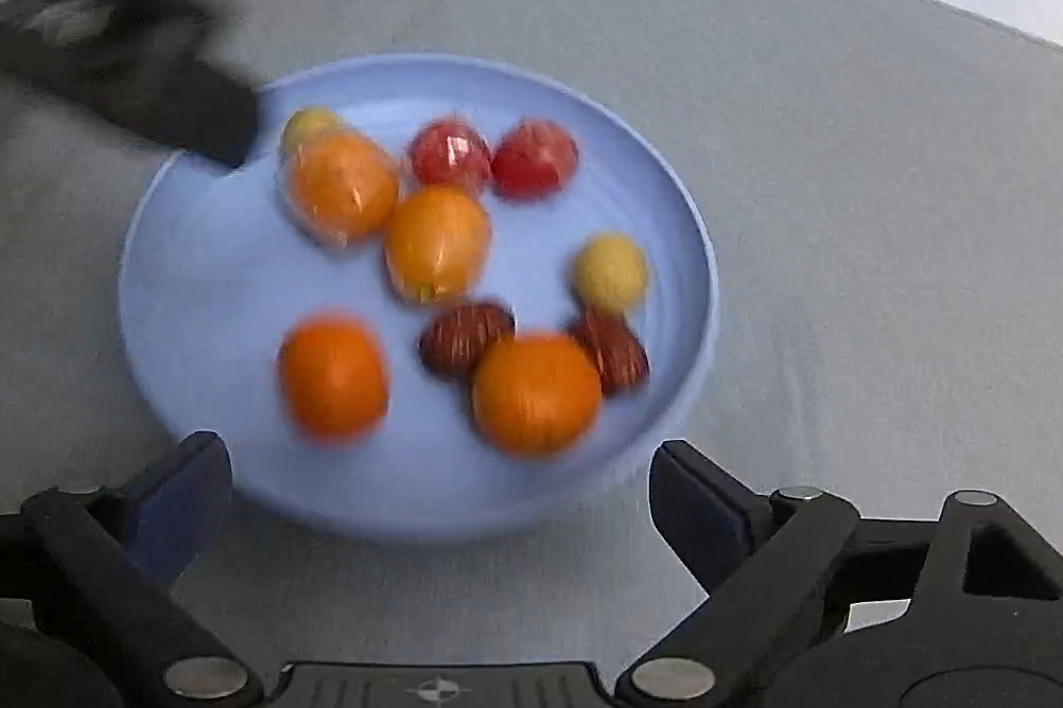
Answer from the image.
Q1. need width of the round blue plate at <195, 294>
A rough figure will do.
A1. ~20 centimetres

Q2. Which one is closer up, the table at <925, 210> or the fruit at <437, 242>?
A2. The fruit

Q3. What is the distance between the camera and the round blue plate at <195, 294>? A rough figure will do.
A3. ~27 centimetres

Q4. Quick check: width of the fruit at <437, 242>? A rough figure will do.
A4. ~4 centimetres

